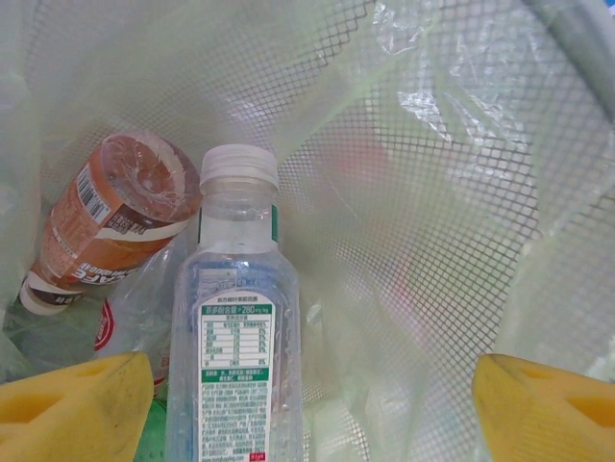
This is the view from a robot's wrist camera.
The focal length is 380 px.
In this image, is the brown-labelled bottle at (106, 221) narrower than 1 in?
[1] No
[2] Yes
1
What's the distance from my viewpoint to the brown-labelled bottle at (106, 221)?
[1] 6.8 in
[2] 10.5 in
1
